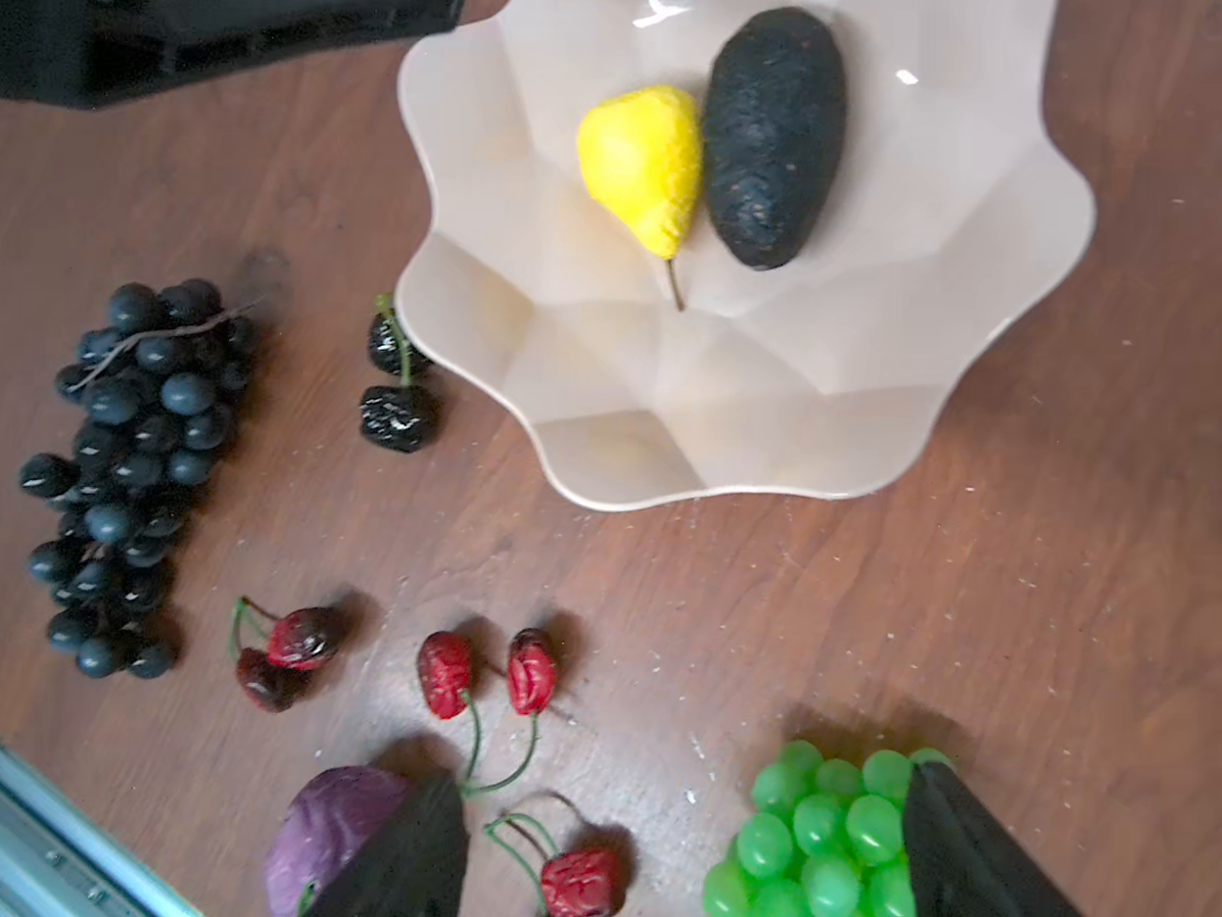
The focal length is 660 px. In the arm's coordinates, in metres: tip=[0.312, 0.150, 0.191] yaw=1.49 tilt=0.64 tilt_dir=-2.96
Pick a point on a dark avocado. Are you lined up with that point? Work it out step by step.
Dark avocado: pixel (777, 75)
Where the gripper would land, going straight down: (765, 622)
Offset right in the picture ≈ 0.013 m
Offset up in the picture ≈ 0.187 m
Picture right, in the arm's axes = (cos(yaw), sin(yaw)) = (cos(1.49), sin(1.49)) = (0.081, 0.997)
Picture up, in the arm's axes = (-sin(yaw), cos(yaw)) = (-0.997, 0.081)
Move = offset right · picture right + offset up · picture up = 0.013 · (0.081, 0.997) + 0.187 · (-0.997, 0.081) = (-0.185, 0.028) m
Target = tip + move = (0.312, 0.150) + (-0.185, 0.028) = (0.127, 0.178) m
Length of the move = √((-0.185)² + 0.028²) = 0.187 m
Lined up (within 0.02 m)? 0.187 ≥ 0.02, so no
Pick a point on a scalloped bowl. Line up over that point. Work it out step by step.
Scalloped bowl: pixel (784, 389)
Where the gripper would land, going straight down: (765, 622)
Offset right in the picture ≈ 0.011 m
Offset up in the picture ≈ 0.088 m
Picture right, in the arm's axes = (cos(yaw), sin(yaw)) = (cos(1.49), sin(1.49)) = (0.081, 0.997)
Picture up, in the arm's axes = (-sin(yaw), cos(yaw)) = (-0.997, 0.081)
Move = offset right · picture right + offset up · picture up = 0.011 · (0.081, 0.997) + 0.088 · (-0.997, 0.081) = (-0.087, 0.018) m
Target = tip + move = (0.312, 0.150) + (-0.087, 0.018) = (0.225, 0.168) m
Length of the move = √((-0.087)² + 0.018²) = 0.089 m
Lined up already (within 0.02 m)? 0.089 ≥ 0.02, so no
